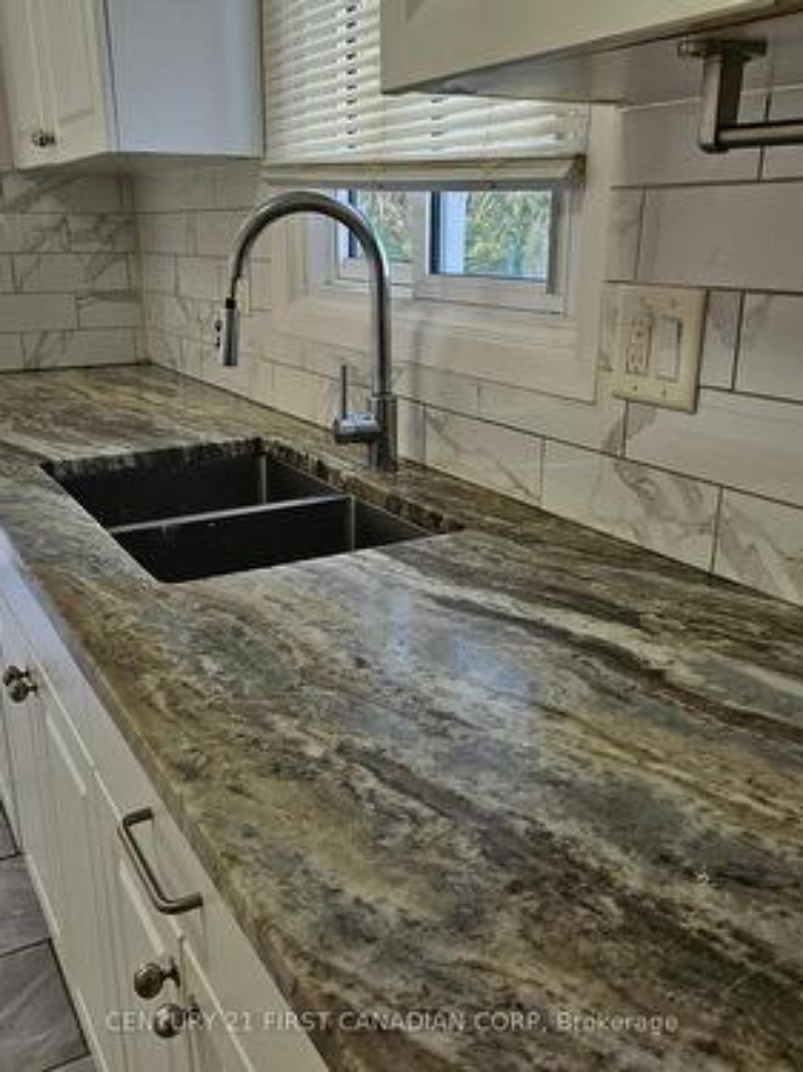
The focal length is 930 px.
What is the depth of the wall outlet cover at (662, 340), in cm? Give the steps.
Edges: (655, 284), (656, 406)
Actual span: about 14.0 cm
Apparent span = sqrt((656 - 655)^2 + (406 - 284)^2) = 122 px
Depth = focal length * actual span / apparent span = 930 * 14.0 / 122 = 106.7 cm
